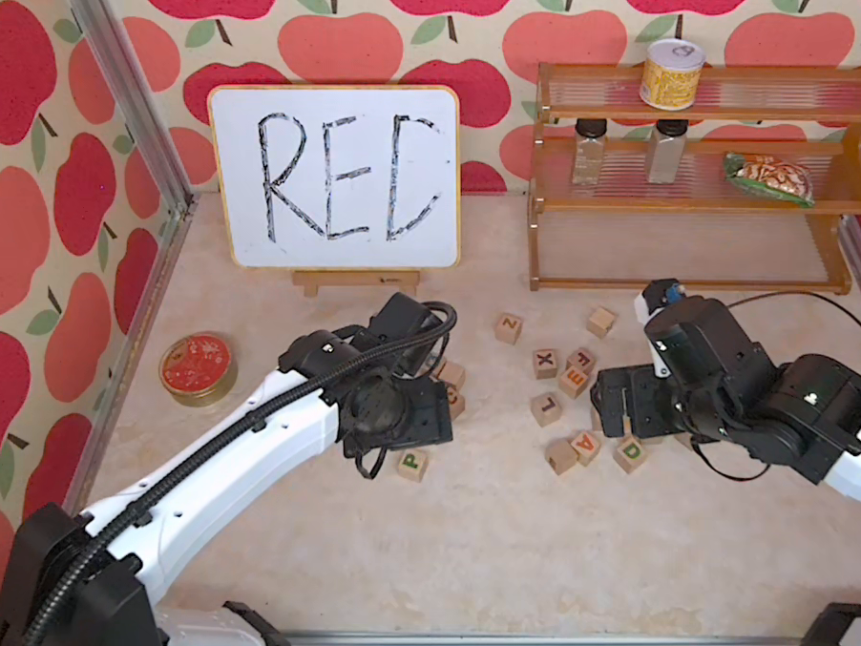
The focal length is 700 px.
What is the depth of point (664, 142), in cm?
96.8
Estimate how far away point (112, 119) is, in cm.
106.4
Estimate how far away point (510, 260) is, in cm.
115.0
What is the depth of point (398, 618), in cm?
80.5
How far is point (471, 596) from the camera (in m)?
0.818
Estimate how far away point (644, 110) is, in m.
0.934
